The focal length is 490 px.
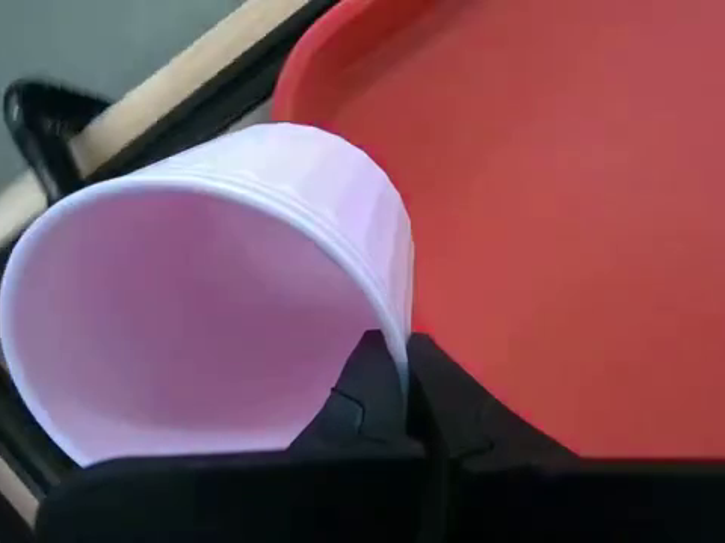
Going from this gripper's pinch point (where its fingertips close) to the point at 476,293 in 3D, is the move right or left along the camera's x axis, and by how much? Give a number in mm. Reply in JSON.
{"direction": "right", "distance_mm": 52}

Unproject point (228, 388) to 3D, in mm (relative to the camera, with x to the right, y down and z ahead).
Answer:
(-38, 33, 138)

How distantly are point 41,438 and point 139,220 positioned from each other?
8.97 inches

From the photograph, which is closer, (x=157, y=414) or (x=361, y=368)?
(x=361, y=368)

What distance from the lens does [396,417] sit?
0.069m

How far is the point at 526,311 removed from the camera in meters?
0.272

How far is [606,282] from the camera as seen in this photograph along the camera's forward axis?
268 millimetres

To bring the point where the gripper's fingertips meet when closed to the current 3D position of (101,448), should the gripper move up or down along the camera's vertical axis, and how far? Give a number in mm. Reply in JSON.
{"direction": "down", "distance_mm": 21}

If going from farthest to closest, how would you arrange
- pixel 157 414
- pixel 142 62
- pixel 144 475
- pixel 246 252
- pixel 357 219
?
1. pixel 142 62
2. pixel 246 252
3. pixel 157 414
4. pixel 357 219
5. pixel 144 475

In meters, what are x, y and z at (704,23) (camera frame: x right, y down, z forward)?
(0.176, -0.128, 0.249)

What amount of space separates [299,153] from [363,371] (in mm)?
64

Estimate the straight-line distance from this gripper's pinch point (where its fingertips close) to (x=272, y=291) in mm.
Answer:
64

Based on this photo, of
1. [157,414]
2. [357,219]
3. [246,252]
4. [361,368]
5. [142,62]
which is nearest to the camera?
[361,368]

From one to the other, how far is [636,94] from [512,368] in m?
0.161

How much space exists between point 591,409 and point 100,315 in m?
0.261

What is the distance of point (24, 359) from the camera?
0.345ft

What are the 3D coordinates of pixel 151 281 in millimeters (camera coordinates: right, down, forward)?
(-59, 3, 136)

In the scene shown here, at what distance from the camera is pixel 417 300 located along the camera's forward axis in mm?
273

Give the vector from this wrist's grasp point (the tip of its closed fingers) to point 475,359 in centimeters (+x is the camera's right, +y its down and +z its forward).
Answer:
(5.3, 3.0, 16.7)

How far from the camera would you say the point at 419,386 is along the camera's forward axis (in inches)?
3.16

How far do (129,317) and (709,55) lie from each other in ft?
0.978

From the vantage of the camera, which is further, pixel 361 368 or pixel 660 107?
pixel 660 107

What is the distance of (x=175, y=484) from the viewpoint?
0.034 meters

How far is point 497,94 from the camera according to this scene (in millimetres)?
257

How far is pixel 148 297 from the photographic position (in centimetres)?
13.6
